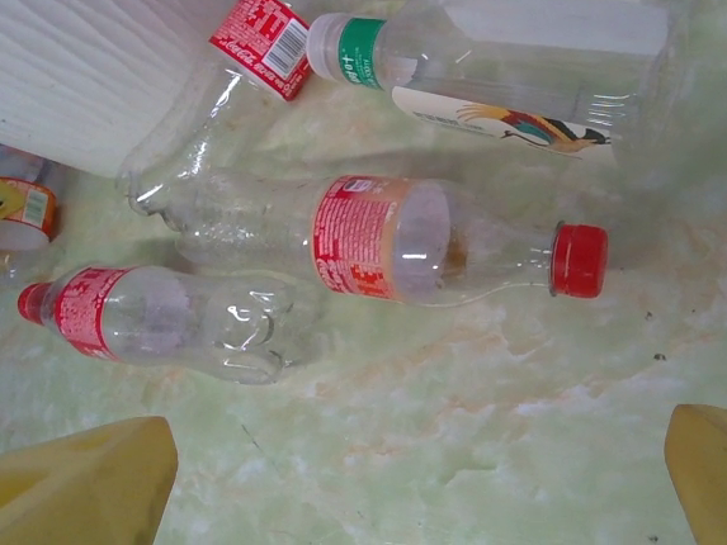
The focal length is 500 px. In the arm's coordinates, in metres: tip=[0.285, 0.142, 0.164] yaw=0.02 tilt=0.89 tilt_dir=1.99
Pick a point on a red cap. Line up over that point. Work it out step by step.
Red cap: at (581, 245)
Going straight down, the gripper lands at: (567, 428)
Offset right in the image ≈ 0.022 m
Offset up in the image ≈ 0.068 m
Image right, in the arm's axes = (cos(yaw), sin(yaw)) = (cos(0.02), sin(0.02)) = (1.000, 0.020)
Image up, in the arm's axes = (-sin(yaw), cos(yaw)) = (-0.020, 1.000)
Move = offset right * image right + offset up * image up = 0.022 * (1.000, 0.020) + 0.068 * (-0.020, 1.000) = (0.021, 0.068) m
Goal = tip + move = (0.285, 0.142) + (0.021, 0.068) = (0.306, 0.210) m
Distance to move = sqrt(0.021^2 + 0.068^2) = 0.071 m
Lined up before moving (within 0.02 m)? 0.071 >= 0.02, so no
